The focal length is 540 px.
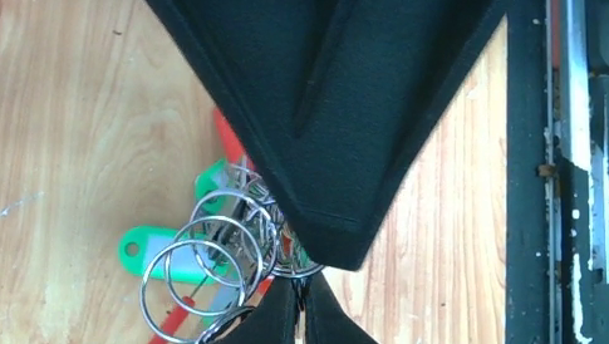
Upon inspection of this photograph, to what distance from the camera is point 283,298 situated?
0.376 feet

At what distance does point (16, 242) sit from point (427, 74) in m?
0.205

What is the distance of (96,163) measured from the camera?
24.4 cm

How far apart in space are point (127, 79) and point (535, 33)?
22.7 centimetres

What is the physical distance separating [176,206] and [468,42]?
0.181m

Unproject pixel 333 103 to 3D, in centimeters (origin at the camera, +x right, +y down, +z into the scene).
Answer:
(0.5, -1.2, 10.1)

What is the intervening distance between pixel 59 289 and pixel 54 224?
0.094 ft

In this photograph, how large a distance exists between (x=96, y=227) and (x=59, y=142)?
0.042 m

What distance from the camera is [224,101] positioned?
0.323 feet

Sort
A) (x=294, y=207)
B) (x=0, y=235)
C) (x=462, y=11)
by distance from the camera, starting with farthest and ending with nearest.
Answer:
(x=0, y=235)
(x=294, y=207)
(x=462, y=11)

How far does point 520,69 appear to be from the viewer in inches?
12.19

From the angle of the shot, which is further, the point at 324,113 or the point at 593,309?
the point at 593,309

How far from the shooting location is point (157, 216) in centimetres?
24.3

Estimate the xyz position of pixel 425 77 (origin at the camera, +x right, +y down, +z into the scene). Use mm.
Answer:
(21, -17, 97)

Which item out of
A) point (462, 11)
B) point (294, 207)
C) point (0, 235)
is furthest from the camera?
point (0, 235)

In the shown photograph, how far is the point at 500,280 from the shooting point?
0.260 m

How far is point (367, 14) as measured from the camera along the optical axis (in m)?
0.093

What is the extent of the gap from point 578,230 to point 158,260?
206 millimetres

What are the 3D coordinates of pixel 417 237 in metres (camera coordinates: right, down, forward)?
(0.054, 0.032, 0.259)

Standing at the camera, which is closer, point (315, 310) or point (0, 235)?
point (315, 310)

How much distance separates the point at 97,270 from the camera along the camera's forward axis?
23.5 centimetres

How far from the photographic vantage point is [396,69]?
97 mm

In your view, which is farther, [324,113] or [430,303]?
[430,303]
